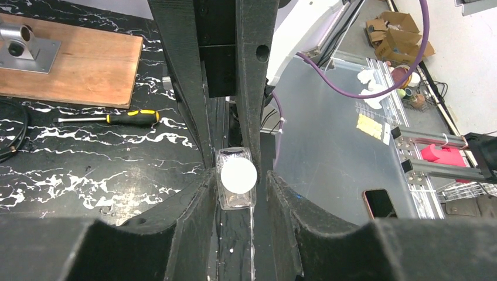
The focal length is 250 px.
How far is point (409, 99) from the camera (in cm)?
218.0
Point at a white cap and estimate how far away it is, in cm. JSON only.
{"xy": [238, 172], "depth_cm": 10.9}
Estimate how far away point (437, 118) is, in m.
2.215
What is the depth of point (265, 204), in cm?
54.0
